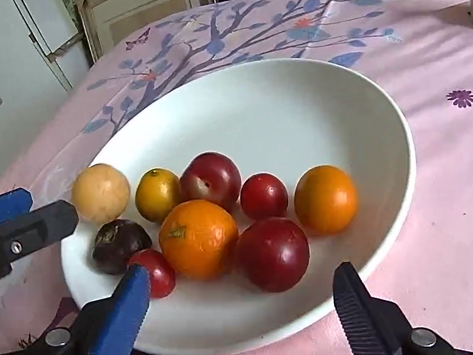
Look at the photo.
If the smaller orange at (326, 204) is the reference, is the white plate at (283, 117) closer to the camera or farther away? Farther
one word, left or right: which side of the white plate at (283, 117) is the dark red apple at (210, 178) on in the picture? Left
With the wrist camera held in place, toward which side should the smaller orange at (326, 204) be moved to centre it horizontally in the image? Left
Does the smaller orange at (326, 204) measure more than 0.6 inches in width? Yes
Compared to the smaller orange at (326, 204), is the white plate at (283, 117) down or up on screen? Up
Relative to the photo, should the dark red apple be pushed down or up so it arrives at the white plate at (283, 117)? Up
